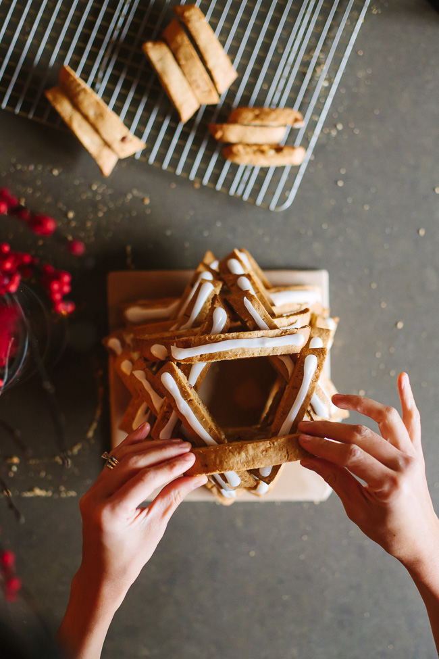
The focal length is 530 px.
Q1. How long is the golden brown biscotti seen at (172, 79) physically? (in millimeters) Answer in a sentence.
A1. A ruler laid along the golden brown biscotti seen at (172, 79) would read about 88 millimeters.

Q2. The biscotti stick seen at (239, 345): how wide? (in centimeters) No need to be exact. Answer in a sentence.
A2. From the image, the width of the biscotti stick seen at (239, 345) is estimated at 2 centimeters.

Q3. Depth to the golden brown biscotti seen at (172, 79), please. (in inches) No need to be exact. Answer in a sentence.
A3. The camera is separated from the golden brown biscotti seen at (172, 79) by 22 inches.

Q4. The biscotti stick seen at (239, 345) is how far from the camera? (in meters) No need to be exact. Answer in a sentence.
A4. Relative to the camera, the biscotti stick seen at (239, 345) sits at a depth of 0.46 meters.

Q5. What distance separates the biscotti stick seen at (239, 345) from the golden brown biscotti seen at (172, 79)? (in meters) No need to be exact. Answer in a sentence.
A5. The segment joining the biscotti stick seen at (239, 345) and the golden brown biscotti seen at (172, 79) has a length of 0.30 meters.

